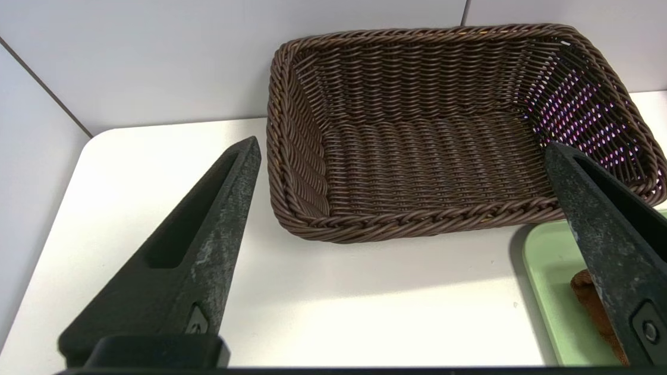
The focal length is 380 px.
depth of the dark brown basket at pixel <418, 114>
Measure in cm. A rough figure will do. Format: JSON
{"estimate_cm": 42}
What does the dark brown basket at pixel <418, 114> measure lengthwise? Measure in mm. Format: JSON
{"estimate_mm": 297}
